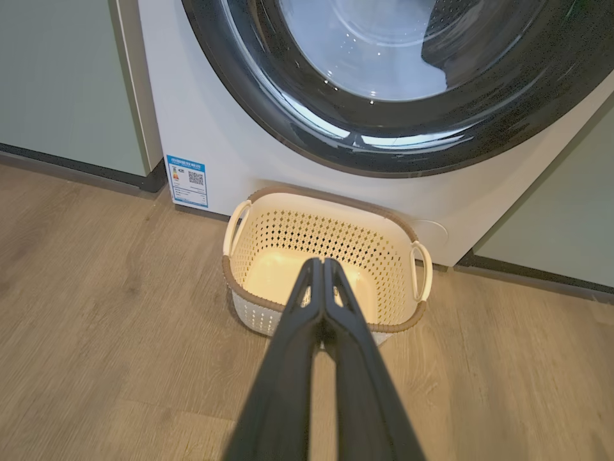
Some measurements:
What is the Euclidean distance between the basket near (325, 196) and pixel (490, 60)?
Around 0.304m.
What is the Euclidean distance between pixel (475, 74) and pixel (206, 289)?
Around 0.515m.
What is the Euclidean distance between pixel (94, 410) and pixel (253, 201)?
Around 0.360m.
